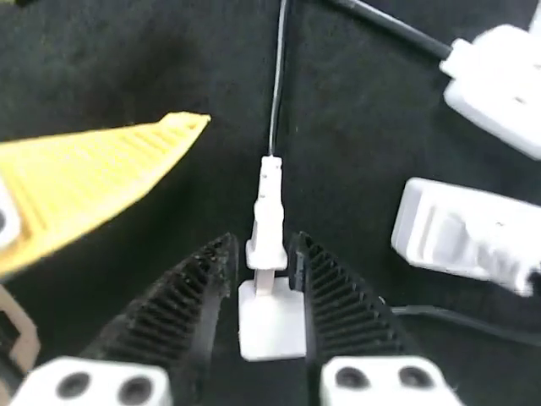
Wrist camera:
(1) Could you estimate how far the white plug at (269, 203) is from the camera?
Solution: 0.133m
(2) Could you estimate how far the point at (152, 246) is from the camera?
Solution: 0.158m
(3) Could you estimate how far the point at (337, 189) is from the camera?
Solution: 0.154m
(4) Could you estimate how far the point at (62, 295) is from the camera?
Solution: 0.161m
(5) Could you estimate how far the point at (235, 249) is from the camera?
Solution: 0.128m
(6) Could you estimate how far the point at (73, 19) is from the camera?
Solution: 0.140m
